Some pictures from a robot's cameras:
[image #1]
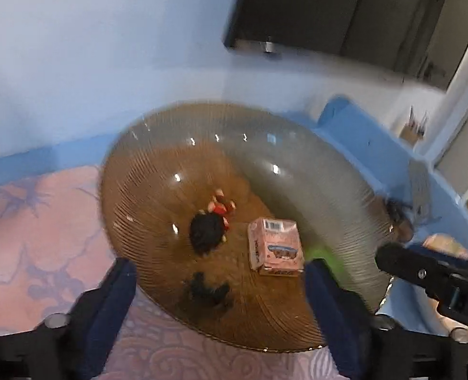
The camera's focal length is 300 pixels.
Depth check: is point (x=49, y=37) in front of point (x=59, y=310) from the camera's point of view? No
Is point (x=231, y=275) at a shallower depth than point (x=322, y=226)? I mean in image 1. Yes
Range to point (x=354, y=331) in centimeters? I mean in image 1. Around 7.1 centimeters
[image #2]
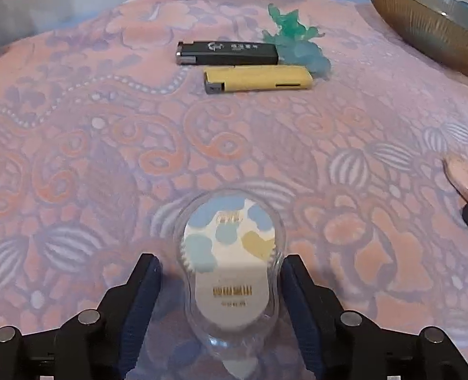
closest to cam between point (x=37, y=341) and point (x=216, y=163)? Point (x=37, y=341)
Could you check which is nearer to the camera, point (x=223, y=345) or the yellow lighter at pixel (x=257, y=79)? Point (x=223, y=345)
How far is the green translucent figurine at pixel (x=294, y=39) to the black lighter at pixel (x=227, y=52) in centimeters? Around 5.7 centimeters
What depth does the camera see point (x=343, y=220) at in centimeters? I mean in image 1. Around 30.7 centimeters
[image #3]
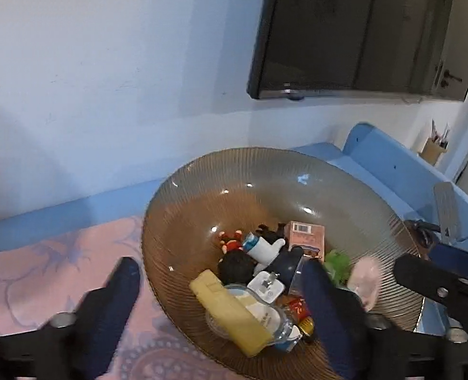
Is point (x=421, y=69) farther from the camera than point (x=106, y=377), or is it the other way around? Point (x=421, y=69)
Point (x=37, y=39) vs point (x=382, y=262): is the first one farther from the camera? No
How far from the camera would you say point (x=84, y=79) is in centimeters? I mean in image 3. Around 25.8 centimeters
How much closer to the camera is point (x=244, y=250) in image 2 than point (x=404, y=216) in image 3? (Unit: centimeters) 33.4 centimeters
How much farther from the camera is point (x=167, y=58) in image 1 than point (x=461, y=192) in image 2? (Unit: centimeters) 17.2 centimeters
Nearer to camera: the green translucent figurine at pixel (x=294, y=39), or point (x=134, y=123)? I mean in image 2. Point (x=134, y=123)
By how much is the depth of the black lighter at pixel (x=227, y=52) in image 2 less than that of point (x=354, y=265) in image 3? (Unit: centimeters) 8.3 centimeters
